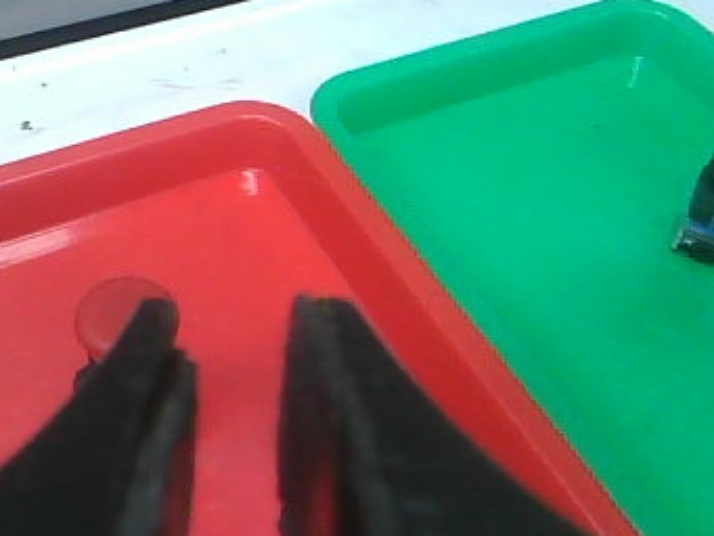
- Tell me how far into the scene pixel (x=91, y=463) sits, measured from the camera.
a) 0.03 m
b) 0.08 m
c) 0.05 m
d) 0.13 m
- b
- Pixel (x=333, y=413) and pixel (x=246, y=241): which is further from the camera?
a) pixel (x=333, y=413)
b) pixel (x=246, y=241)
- b
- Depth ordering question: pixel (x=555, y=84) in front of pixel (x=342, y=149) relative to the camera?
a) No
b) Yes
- a
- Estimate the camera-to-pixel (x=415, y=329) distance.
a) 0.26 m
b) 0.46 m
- b
